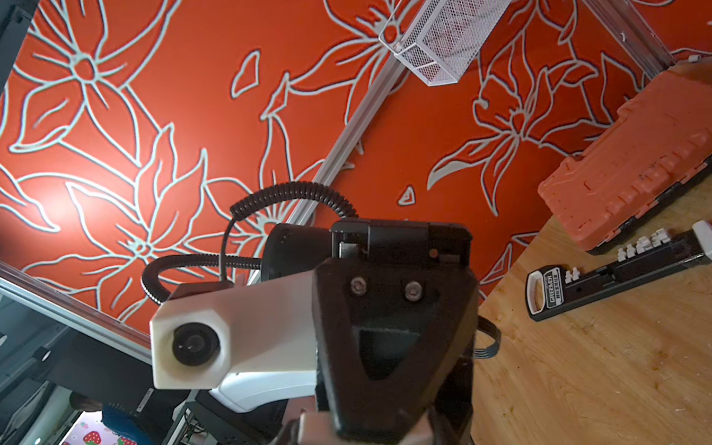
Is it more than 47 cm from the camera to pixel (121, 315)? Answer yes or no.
Yes.
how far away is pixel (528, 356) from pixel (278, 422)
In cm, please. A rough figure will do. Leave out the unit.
43
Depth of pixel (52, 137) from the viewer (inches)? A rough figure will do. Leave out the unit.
24
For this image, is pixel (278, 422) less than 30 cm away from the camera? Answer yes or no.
No.
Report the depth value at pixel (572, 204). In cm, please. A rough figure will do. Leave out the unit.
61
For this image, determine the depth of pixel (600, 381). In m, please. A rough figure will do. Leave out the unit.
0.47
